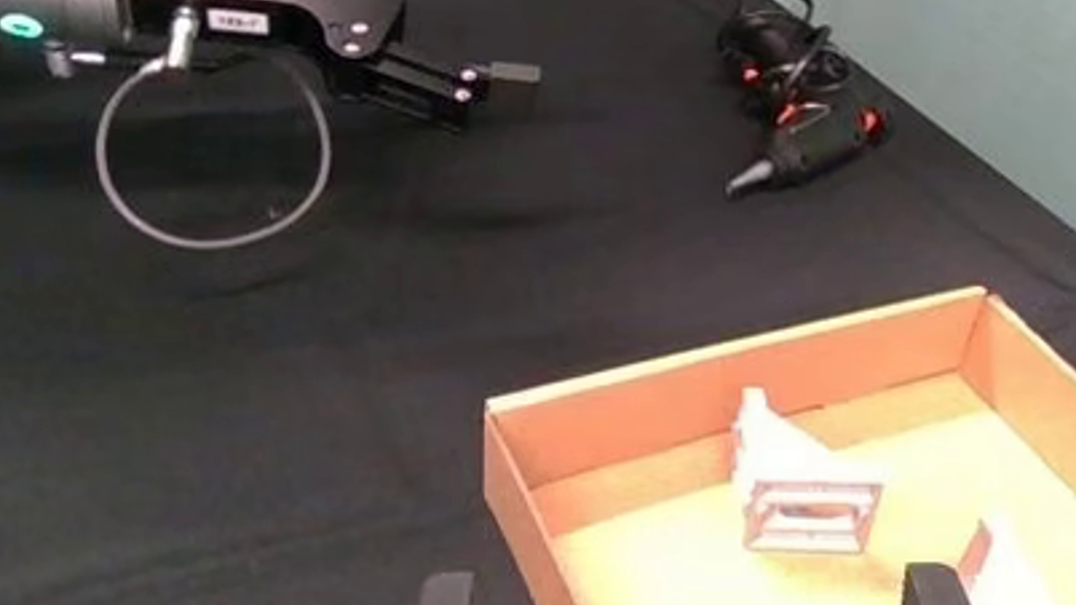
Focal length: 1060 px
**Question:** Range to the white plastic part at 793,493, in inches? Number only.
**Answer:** 12.8

